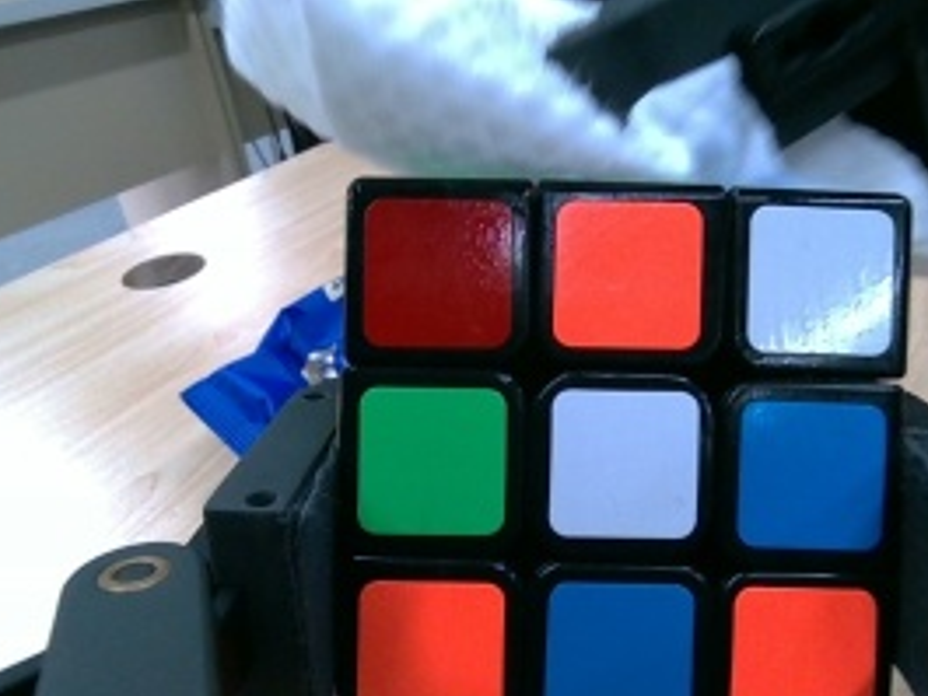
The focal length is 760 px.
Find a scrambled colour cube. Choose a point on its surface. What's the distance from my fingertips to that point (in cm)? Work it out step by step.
Where the fingertips would meet: pixel (584, 429), depth ≈ 11.2 cm
Scrambled colour cube: pixel (625, 459), depth ≈ 8.0 cm
Ahead = object depth − fingertip depth = 8.0 − 11.2 = -3.2 cm
Right of the fingertips ≈ 0.2 cm
Down from the fingertips ≈ 0.3 cm
Straight-line distance = √(ahead² + right² + down²) = √((-3.2)² + 0.2² + 0.3²) = 3.2 cm
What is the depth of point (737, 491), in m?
0.08
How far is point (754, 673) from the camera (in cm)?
7.9
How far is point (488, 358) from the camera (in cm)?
8.1
